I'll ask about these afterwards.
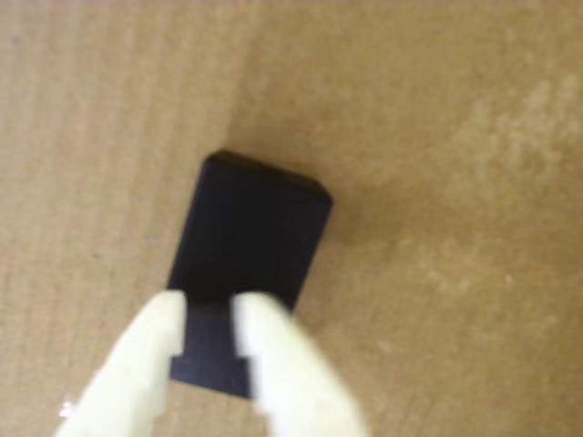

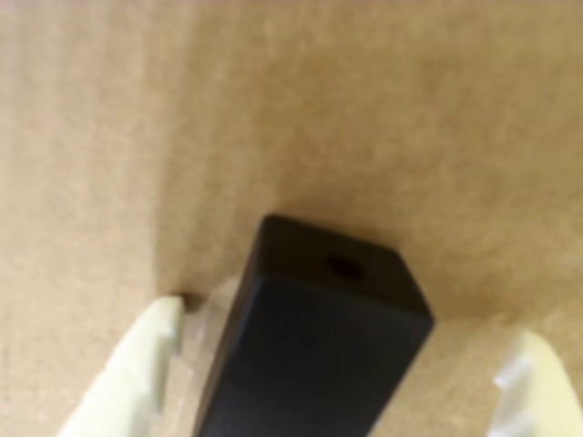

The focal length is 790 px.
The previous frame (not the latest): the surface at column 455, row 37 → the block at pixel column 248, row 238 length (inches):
2.3
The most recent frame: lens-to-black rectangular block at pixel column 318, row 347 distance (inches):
4.3
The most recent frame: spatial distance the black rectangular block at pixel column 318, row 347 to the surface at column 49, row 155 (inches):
1.9
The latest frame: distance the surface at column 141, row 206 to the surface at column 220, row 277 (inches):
0.7
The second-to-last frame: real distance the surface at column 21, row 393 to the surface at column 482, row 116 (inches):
4.3
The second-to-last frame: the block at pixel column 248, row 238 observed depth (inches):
5.7
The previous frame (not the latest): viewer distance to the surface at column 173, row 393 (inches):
6.6
